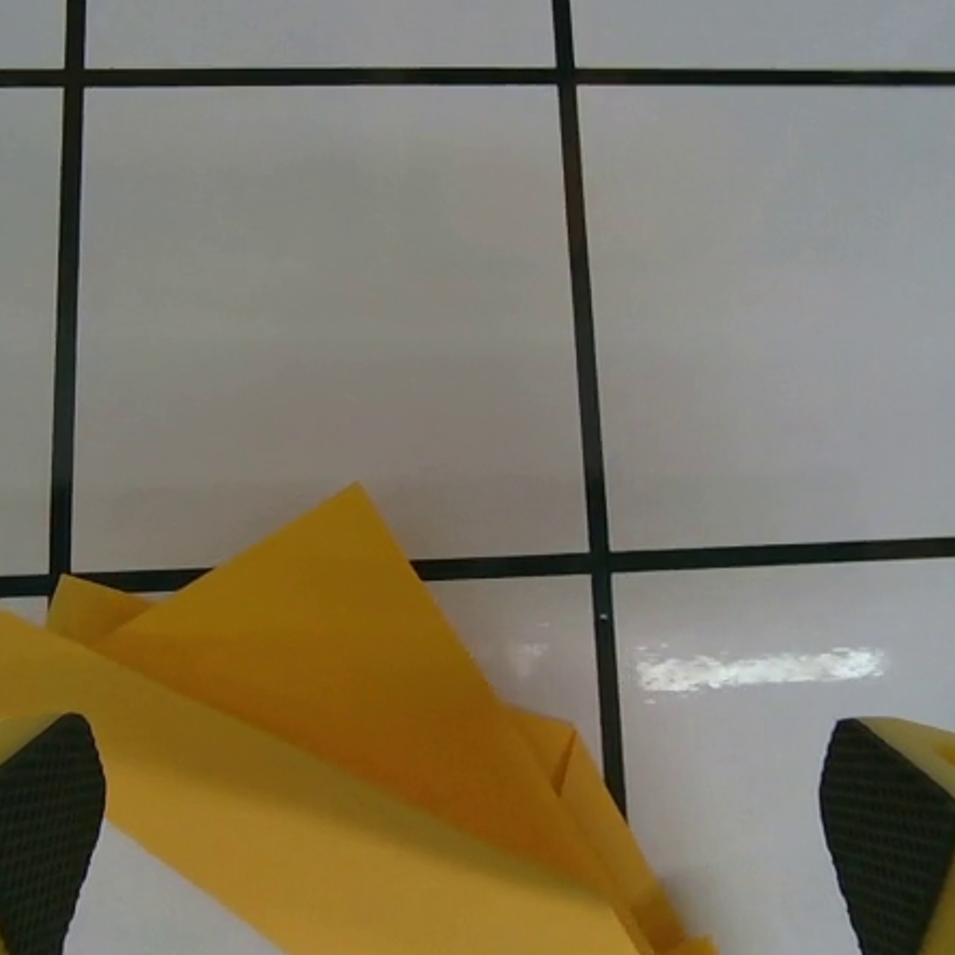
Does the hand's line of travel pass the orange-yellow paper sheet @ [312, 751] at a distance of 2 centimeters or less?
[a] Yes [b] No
[b]

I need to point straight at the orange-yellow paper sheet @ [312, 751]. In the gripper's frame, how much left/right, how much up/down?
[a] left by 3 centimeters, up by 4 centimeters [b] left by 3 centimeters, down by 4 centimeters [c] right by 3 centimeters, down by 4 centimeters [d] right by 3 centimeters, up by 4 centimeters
[b]

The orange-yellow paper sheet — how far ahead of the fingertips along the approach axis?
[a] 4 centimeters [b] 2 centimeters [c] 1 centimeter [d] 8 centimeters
[a]

